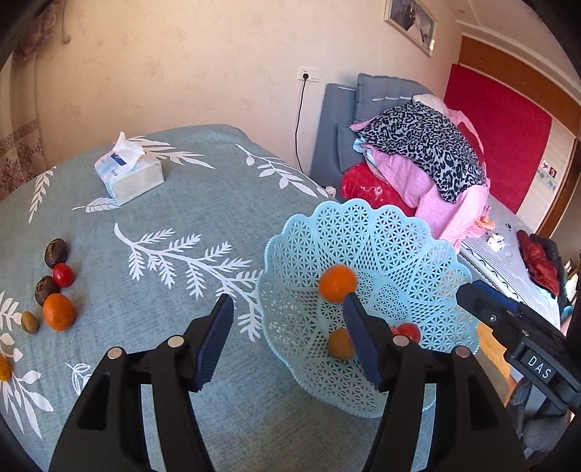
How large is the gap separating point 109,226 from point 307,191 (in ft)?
0.991

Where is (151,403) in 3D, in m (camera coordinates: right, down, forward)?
(-0.109, 0.130, 0.117)

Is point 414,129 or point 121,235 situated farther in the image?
point 414,129

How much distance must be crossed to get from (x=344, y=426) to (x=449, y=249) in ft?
0.679

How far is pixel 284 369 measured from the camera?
16.3 centimetres

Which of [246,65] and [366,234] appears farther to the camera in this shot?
[246,65]

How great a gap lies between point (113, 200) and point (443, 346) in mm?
471

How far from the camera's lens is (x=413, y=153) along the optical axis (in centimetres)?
103.4

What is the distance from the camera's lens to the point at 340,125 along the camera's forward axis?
1.328 meters

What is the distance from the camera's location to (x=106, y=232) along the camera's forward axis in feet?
0.746

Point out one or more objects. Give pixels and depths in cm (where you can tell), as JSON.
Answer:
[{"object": "leaf-patterned tablecloth", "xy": [182, 291], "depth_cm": 20.0}, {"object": "small green fruit", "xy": [30, 322]}, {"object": "red tomato", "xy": [409, 331]}, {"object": "light blue lattice basket", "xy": [385, 247], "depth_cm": 24.6}, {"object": "tissue box", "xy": [129, 174], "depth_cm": 25.8}]

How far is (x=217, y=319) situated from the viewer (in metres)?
0.092

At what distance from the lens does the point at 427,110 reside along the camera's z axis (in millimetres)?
1155

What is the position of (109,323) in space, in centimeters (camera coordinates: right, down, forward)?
(-17.3, 8.1, 15.4)

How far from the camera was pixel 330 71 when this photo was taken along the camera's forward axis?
1183mm

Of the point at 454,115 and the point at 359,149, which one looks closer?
the point at 359,149

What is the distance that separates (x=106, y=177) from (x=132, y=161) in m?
0.049

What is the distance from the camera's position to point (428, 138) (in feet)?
3.329
